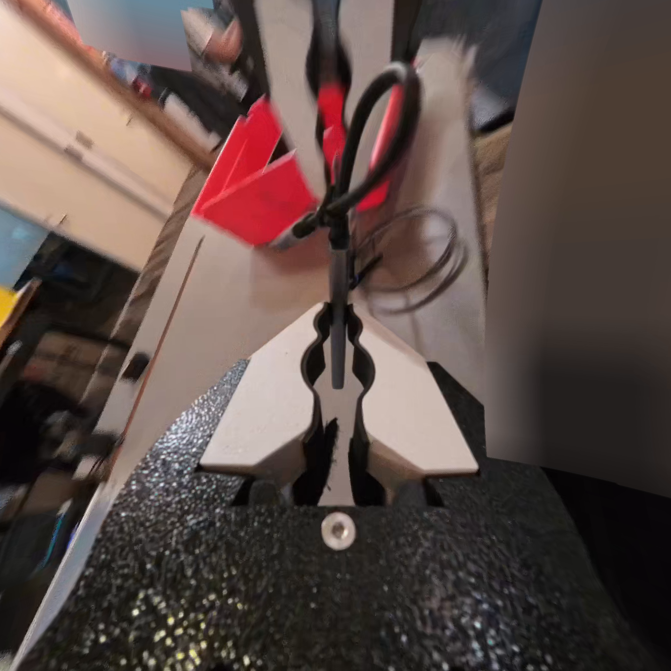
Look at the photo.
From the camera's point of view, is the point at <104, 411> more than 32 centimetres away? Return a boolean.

true

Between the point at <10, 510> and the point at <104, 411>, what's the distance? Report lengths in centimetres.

356.4

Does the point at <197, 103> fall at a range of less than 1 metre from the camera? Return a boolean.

false

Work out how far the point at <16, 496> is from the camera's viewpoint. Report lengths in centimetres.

259.6

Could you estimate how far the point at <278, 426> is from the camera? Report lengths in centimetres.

7.3

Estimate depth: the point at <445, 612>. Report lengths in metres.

0.041

